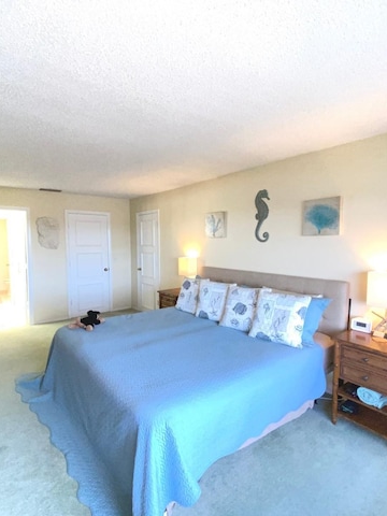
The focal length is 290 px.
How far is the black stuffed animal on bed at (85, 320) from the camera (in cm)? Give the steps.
Endpoints: (72, 328), (98, 310)
Actual size ≈ 31.4 cm
Apparent size = √((98 − 72)² + (328 − 310)²) = 32 px
Distance from the camera = focal length × actual size / apparent size = 290 × 31.4 / 32 = 284.6 cm
